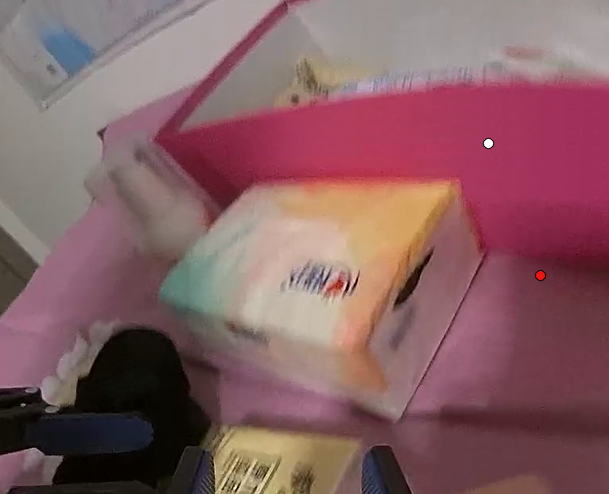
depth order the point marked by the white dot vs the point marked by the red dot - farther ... point marked by the red dot
